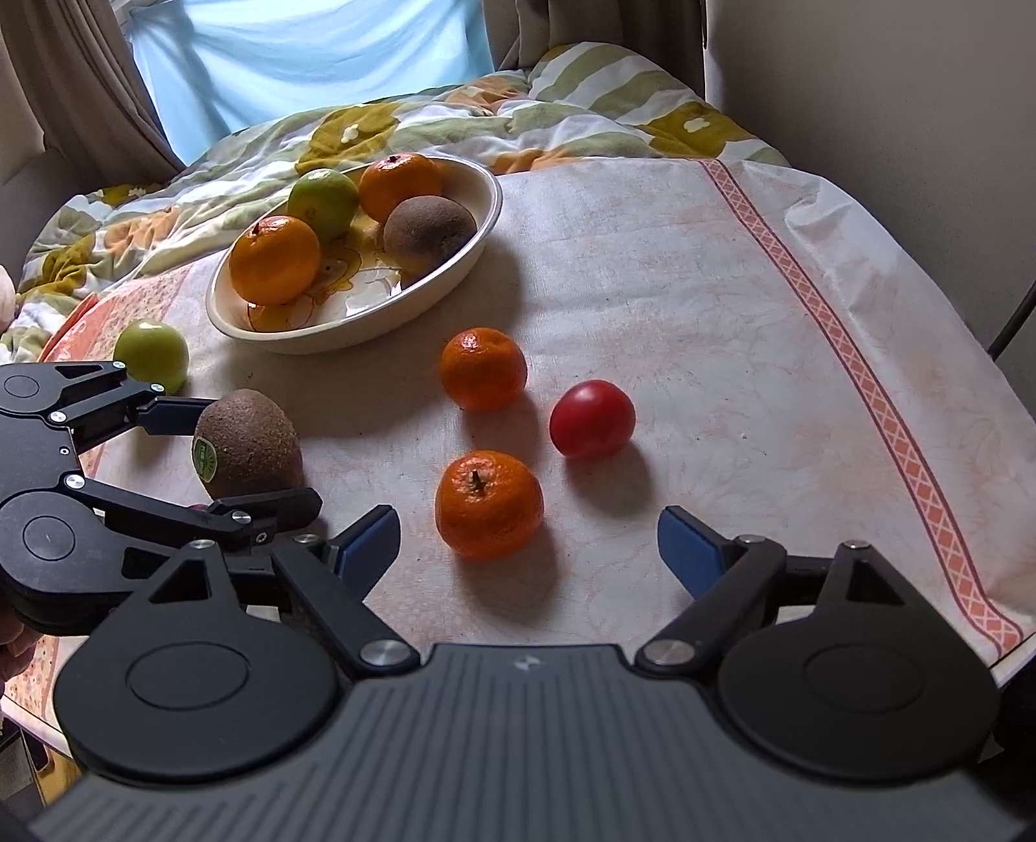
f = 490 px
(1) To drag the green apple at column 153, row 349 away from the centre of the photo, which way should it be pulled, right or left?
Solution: left
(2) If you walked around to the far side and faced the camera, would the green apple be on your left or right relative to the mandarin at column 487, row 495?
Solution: right
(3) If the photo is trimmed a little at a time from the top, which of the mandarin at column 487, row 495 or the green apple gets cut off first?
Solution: the green apple
